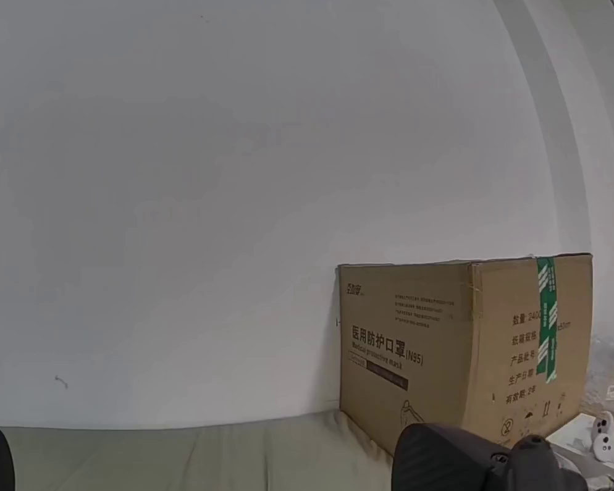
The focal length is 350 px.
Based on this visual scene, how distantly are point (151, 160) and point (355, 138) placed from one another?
2.352 ft

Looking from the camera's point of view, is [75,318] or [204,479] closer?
[204,479]

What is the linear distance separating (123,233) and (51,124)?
46.3cm

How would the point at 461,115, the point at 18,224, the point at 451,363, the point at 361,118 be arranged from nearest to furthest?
the point at 451,363, the point at 18,224, the point at 361,118, the point at 461,115

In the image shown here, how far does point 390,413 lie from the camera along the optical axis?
85.3 centimetres

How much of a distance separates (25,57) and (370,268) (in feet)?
4.540

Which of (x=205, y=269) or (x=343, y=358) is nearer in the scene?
(x=205, y=269)

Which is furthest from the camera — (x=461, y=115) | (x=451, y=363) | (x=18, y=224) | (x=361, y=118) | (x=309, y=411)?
(x=461, y=115)

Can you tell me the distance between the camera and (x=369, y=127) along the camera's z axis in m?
1.276

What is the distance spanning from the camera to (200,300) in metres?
1.024

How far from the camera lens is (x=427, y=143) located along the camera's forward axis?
4.470ft

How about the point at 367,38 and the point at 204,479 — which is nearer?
the point at 204,479

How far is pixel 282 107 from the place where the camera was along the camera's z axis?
116.9 cm

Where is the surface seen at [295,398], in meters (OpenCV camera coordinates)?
(-0.018, 0.508, 1.109)

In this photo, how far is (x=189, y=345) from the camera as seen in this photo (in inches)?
39.37

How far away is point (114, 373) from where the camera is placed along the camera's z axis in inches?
35.65

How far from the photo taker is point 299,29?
1225mm

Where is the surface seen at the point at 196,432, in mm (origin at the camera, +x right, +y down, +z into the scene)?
(-307, 571, 926)

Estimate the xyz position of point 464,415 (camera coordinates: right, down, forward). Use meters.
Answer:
(0.329, 0.315, 0.608)

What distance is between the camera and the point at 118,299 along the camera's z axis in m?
0.933

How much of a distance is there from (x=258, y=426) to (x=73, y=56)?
141.4 centimetres

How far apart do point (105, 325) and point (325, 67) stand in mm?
1194

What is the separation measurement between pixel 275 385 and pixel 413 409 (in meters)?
0.490
